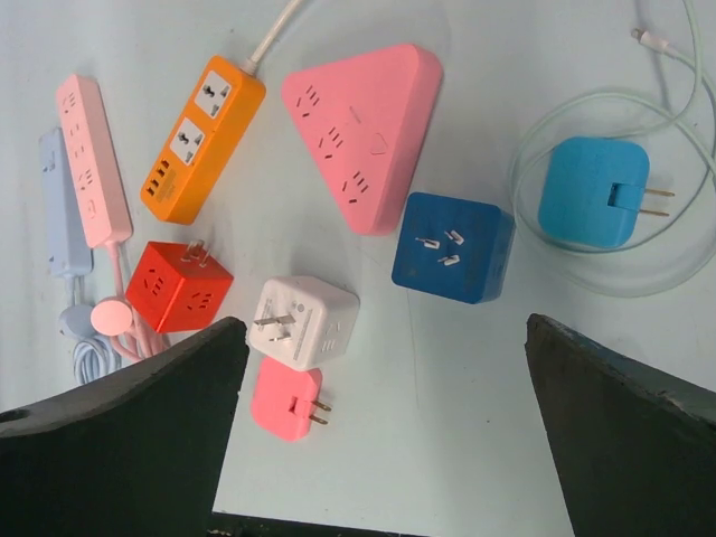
Does the orange power strip sit sideways between the pink triangular socket block at (360,100) and the image's right edge?
No.
If the orange power strip slid steadily rightward across the picture while the pink triangular socket block at (360,100) stayed put, would their side-to-side gap shrink at first?
Yes.
In the camera's view, shifting the gripper which way, right or left, would narrow the sideways gap to the red cube adapter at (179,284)?
Left.
